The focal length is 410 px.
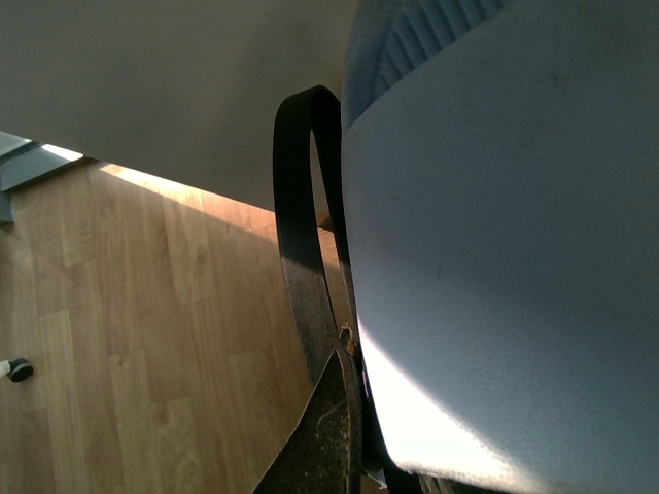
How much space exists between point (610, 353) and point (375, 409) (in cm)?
4.2

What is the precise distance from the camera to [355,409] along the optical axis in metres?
0.073

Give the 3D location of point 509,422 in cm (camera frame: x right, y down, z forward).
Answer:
(2.9, 2.8, 6.6)

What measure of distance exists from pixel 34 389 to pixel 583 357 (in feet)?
4.096

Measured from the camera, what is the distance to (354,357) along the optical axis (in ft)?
0.273

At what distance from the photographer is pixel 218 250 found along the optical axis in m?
0.836

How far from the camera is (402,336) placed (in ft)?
0.251

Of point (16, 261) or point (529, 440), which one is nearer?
point (529, 440)

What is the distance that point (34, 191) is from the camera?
104.2 centimetres

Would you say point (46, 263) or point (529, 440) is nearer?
point (529, 440)

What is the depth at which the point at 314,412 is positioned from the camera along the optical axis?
0.240 ft

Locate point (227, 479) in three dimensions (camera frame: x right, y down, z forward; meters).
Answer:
(-0.198, 0.440, 0.792)

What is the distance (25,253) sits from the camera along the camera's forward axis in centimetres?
104.5

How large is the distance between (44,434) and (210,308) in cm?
56.3

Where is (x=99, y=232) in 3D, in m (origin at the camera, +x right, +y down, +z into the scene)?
(-0.539, -0.048, 0.958)

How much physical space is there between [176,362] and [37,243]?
1.706ft

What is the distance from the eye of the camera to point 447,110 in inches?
3.10

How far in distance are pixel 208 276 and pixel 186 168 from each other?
1.717 ft

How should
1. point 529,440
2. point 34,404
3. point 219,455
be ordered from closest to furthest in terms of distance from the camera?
point 529,440, point 219,455, point 34,404

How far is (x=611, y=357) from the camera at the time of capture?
0.227 ft

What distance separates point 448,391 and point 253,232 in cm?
76.0

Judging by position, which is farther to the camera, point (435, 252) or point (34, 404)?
point (34, 404)

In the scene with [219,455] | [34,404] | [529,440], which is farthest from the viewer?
[34,404]
